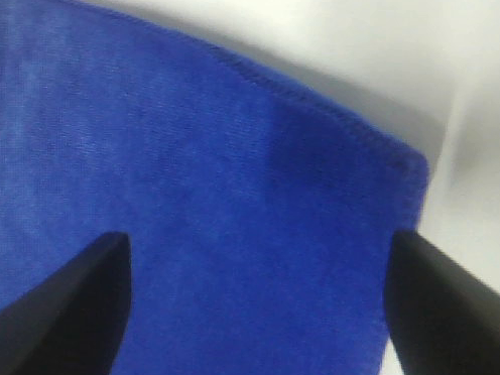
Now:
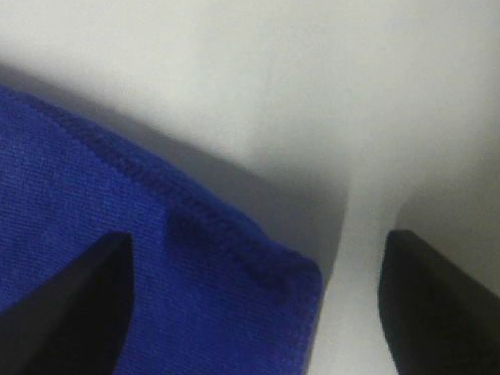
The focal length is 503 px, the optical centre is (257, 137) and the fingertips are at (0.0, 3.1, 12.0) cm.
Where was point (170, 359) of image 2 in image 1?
[291, 248]
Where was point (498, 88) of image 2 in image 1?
out of view
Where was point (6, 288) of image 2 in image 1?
[154, 195]
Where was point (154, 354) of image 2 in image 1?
[276, 244]
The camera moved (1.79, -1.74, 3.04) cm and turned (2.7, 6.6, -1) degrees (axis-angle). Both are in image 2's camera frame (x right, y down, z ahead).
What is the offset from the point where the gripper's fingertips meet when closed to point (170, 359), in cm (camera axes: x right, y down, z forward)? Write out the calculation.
In image 1: (291, 248)
Lens distortion: small
Corrected for the turn = (291, 248) rotated by (-2.7, -6.6, 1) degrees = (231, 273)
Disparity in y = 273 − 359 = -86 px
Pixels from centre = 273 − 137 = 136 px
Depth = (focal length × move down − pixels from centre × move ahead) ÷ disparity = (503 × (-1.74) − 136 × 3.04) ÷ (-86) = (-875.22 − 413.44) ÷ (-86) = -1288.66 ÷ (-86) = 15.0 cm
Right of the camera ≈ -2.5 cm
Down from the camera ≈ 6.5 cm
From the fingertips = (right, down, depth) − fingertips = (-2.5, 6.5, 15.0) − (0.0, 3.1, 12.0) = (-2.5, 3.4, 3.0) cm
Between the fingers? no
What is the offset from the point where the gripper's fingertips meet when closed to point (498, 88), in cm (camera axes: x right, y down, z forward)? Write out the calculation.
In image 1: out of view, so can't triangulate
Depth ≈ 12.3 cm
Right of the camera = (x − centre x) × depth ÷ focal length = (498 − 257) × 12.3 ÷ 503 = 5.9 cm
Down from the camera = (y − centre y) × depth ÷ focal length = (88 − 137) × 12.3 ÷ 503 = -1.2 cm
From the fingertips = (right, down, depth) − fingertips = (5.9, -1.2, 12.3) − (0.0, 3.1, 12.0) = (5.9, -4.3, 0.3) cm
Between the fingers? no
